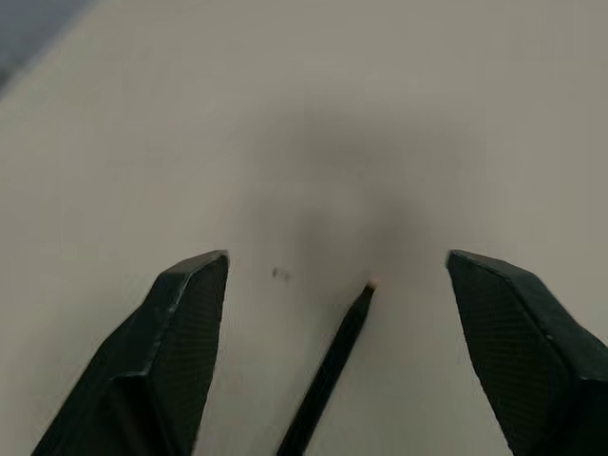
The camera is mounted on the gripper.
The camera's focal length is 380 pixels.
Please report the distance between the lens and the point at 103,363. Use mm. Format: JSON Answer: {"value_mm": 60}
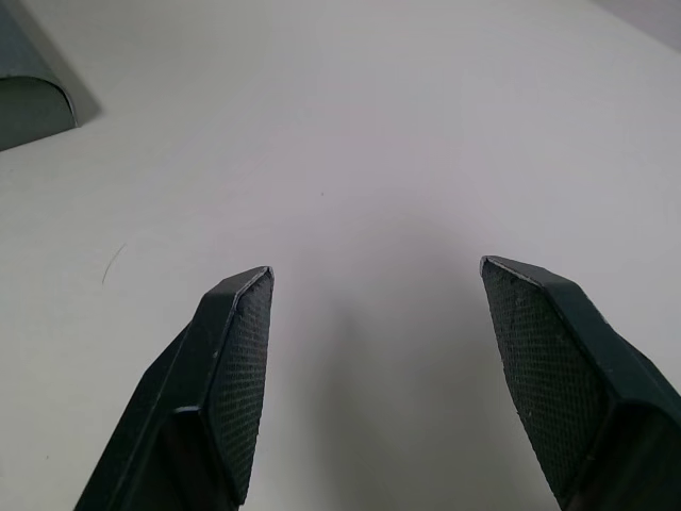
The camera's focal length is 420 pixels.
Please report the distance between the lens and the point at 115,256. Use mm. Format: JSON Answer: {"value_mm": 165}
